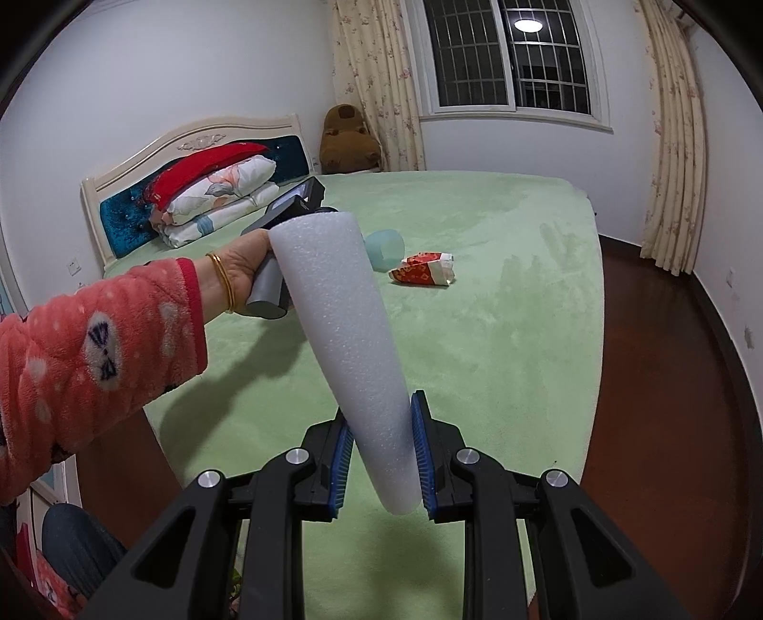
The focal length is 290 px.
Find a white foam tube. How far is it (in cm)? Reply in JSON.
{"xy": [348, 325], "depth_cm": 8.7}
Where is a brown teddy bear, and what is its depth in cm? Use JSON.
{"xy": [348, 143], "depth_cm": 208.7}
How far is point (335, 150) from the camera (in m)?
2.09
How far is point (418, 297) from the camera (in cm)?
35.2
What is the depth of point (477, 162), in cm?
195.0
